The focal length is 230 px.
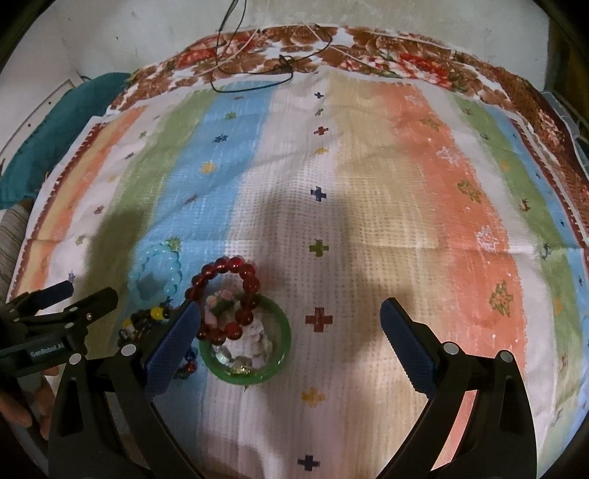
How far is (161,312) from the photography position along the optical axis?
6.70 inches

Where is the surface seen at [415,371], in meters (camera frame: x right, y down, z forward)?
(0.048, 0.051, 0.069)

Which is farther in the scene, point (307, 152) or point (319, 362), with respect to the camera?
point (307, 152)

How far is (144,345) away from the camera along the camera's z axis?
6.6 centimetres

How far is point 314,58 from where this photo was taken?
0.416 m

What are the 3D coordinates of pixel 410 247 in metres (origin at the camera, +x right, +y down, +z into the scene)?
(0.103, 0.006, 0.181)

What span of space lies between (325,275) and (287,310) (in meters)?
0.041

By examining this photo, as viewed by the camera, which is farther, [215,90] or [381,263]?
[215,90]

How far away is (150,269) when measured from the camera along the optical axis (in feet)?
0.637

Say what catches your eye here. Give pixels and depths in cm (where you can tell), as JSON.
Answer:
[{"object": "red bead bracelet", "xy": [225, 299]}, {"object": "black cord", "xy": [253, 76]}, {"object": "striped cloth", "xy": [405, 185], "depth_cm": 21.7}, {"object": "green bangle", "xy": [281, 349]}, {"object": "pale floral bracelet", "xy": [235, 331]}, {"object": "teal fabric", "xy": [48, 129]}]

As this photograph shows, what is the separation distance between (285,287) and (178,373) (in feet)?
0.381

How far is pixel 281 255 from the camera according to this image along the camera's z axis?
18.7cm

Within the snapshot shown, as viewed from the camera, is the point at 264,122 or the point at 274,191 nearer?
the point at 274,191

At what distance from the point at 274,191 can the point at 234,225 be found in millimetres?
51

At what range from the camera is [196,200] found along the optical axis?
227 mm

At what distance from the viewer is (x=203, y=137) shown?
293 mm

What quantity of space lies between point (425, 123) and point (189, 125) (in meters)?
0.389

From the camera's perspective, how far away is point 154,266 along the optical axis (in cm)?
19.5
